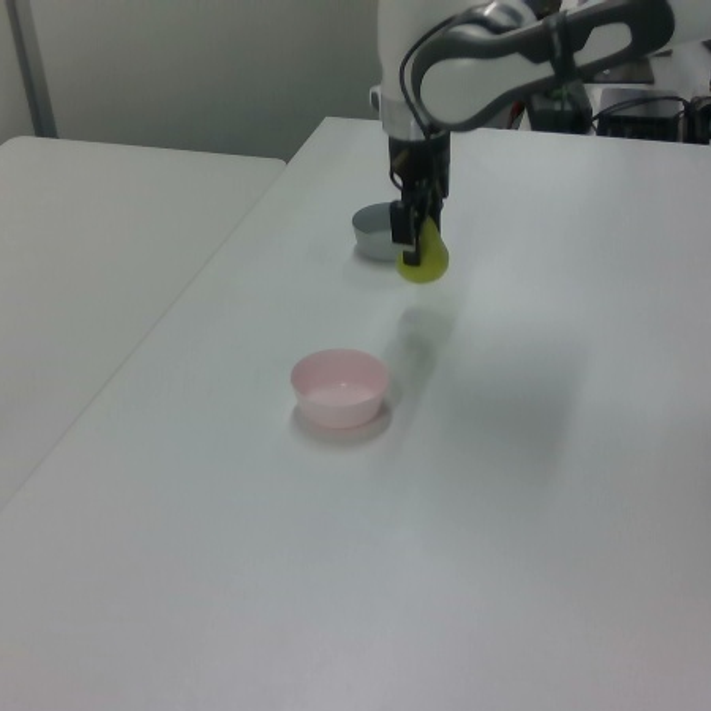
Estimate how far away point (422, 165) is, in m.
1.159
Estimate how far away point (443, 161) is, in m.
1.167
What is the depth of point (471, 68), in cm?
95.9
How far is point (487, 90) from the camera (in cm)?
96.6
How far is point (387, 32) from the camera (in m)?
1.069
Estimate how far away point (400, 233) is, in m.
1.213
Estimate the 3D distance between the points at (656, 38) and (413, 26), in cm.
26.5
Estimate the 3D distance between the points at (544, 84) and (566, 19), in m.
0.062
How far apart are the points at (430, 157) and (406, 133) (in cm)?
4.5
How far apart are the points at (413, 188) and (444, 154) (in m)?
0.055
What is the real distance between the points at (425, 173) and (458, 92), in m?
0.197
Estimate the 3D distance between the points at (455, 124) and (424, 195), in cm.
19.8
